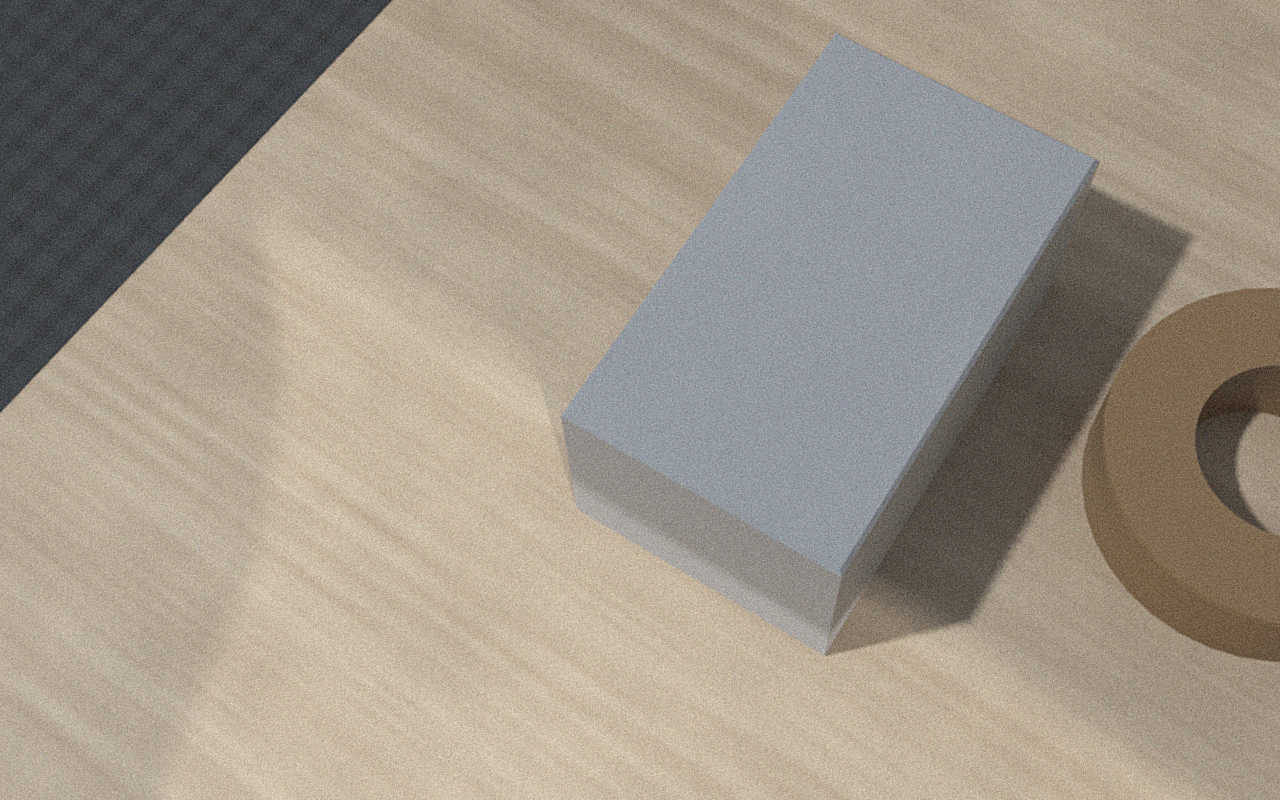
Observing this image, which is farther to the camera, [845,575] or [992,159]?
[992,159]

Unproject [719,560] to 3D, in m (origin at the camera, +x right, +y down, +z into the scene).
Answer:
(0.013, 0.027, 0.288)

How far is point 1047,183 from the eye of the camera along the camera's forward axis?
0.289m

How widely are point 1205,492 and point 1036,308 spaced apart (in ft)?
0.172

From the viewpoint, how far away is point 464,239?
1.104 feet

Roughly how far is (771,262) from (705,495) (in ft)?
0.140

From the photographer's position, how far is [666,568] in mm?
306

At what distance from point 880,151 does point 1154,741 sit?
11.0 centimetres

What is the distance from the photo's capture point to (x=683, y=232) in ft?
1.101

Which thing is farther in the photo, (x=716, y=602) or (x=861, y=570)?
(x=716, y=602)

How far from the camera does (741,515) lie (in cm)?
26.6

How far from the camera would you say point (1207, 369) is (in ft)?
0.980

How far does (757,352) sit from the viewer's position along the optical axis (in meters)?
0.277

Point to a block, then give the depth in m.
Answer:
(824, 338), 0.278 m

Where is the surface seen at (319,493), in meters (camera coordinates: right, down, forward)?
(-0.058, 0.017, 0.315)

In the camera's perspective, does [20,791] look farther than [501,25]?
No

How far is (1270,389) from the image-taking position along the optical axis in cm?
30.7

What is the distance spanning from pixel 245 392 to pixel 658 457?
94 mm
